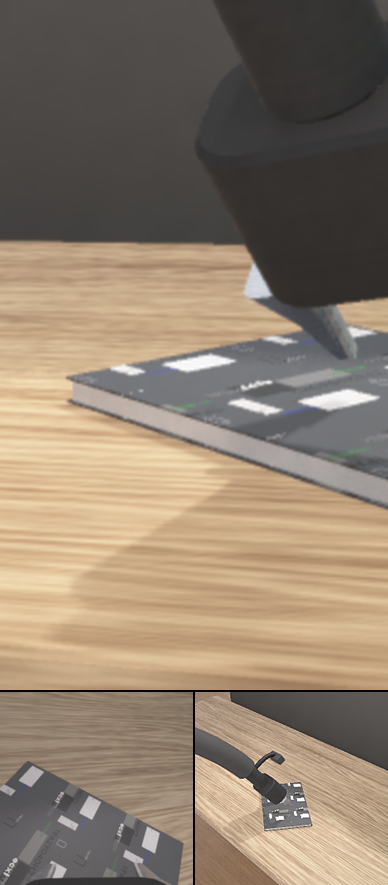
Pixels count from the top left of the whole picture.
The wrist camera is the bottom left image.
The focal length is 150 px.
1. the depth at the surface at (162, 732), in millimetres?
286 mm
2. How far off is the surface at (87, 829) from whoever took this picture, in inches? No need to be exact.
6 in
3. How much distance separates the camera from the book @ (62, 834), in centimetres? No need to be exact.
15 cm
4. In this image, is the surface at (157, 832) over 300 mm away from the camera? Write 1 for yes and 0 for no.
0
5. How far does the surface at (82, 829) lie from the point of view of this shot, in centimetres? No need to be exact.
16 cm
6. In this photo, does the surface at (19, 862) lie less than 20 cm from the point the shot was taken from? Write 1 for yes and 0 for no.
1
